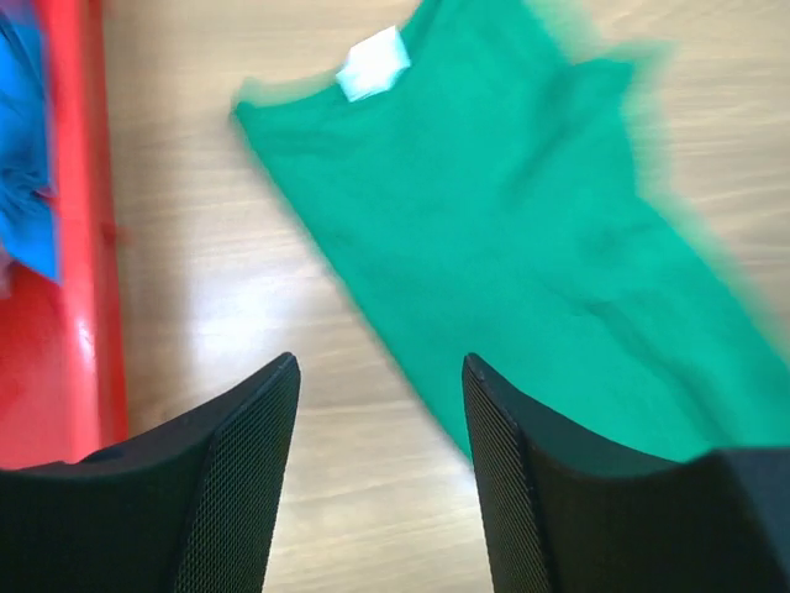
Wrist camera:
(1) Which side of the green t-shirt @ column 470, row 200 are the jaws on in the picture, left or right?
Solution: Left
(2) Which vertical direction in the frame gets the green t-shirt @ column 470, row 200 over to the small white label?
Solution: Up
